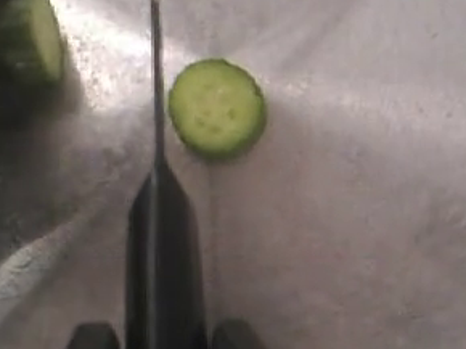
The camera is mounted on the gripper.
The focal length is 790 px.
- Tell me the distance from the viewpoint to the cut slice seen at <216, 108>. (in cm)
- 23 centimeters
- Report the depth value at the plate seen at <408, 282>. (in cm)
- 23 centimeters
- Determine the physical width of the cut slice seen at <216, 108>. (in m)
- 0.03 meters
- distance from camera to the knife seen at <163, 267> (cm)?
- 12 centimeters
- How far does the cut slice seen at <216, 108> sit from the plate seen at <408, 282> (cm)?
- 7 centimeters
